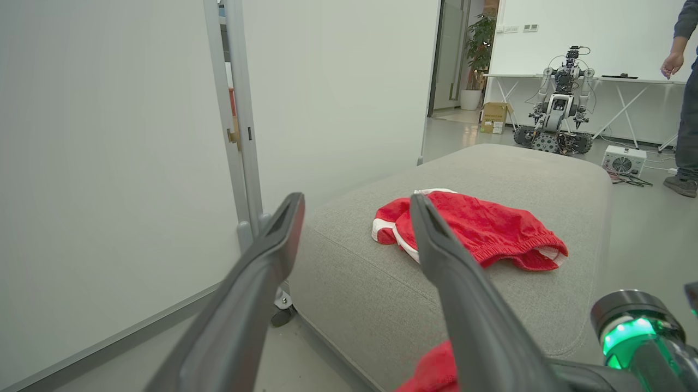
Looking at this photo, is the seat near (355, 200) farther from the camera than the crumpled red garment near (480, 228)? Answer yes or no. yes
